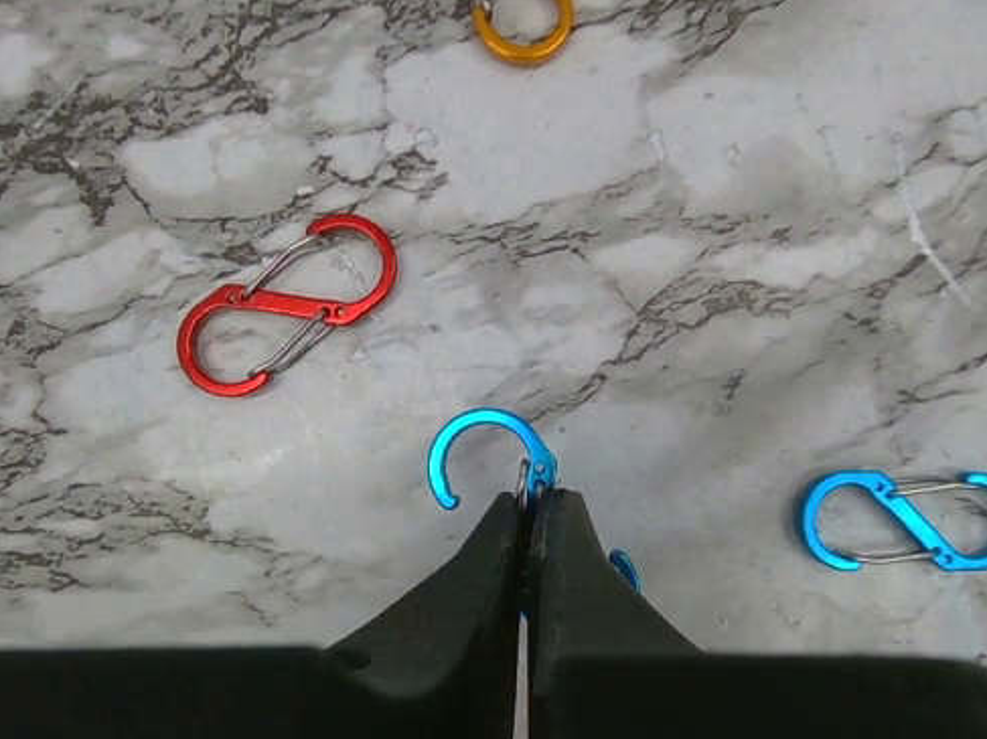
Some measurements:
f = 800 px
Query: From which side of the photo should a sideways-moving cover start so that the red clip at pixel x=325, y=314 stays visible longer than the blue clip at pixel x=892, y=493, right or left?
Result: right
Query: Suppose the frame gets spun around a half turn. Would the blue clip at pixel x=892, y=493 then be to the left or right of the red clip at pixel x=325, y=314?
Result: left
